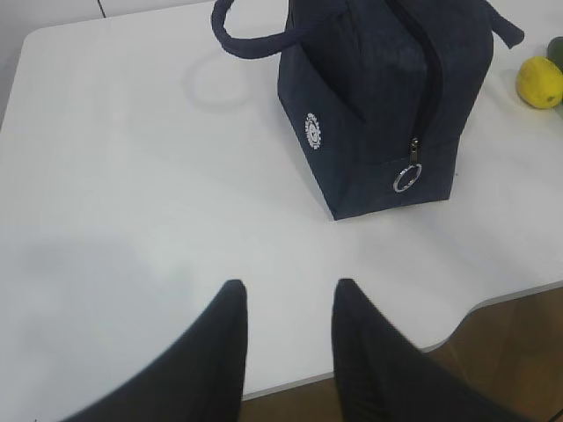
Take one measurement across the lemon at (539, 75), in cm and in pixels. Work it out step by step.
Actual span: about 6.5 cm
Endpoints: (539, 56), (539, 109)
Span in pixels = 109 - 56 = 53 px
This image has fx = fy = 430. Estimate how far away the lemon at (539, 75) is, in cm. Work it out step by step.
Depth = focal length * actual span / span in pixels = 430 * 6.5 / 53 = 52.7 cm
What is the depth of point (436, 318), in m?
0.356
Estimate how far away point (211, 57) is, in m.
0.590
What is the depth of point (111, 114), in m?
0.522
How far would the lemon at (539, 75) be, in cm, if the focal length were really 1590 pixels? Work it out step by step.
Depth = focal length * actual span / span in pixels = 1590 * 6.5 / 53 = 195.0 cm
